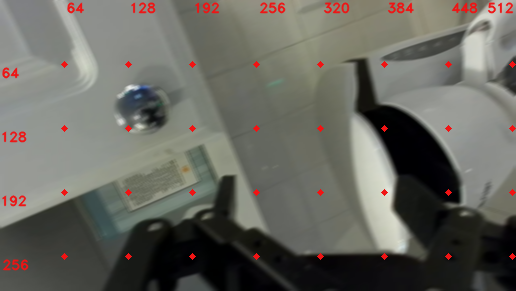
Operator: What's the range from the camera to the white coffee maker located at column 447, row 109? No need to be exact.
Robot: 0.26 metres
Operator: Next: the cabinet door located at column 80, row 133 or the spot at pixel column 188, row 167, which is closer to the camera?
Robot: the cabinet door located at column 80, row 133
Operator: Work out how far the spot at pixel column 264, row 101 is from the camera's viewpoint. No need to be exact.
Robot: 0.53 metres
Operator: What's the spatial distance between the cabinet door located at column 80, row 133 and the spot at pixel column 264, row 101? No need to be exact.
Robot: 0.37 metres
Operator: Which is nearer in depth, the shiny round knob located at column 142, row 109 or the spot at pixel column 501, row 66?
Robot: the shiny round knob located at column 142, row 109
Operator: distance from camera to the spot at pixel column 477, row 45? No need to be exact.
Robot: 0.29 metres
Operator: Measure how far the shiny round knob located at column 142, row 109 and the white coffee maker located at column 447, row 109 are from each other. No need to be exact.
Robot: 0.25 metres
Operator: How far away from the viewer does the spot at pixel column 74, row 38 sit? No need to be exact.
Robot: 0.18 metres
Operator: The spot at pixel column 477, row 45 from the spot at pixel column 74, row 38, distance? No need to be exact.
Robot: 0.35 metres
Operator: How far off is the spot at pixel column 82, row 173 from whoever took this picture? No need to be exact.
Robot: 0.19 metres
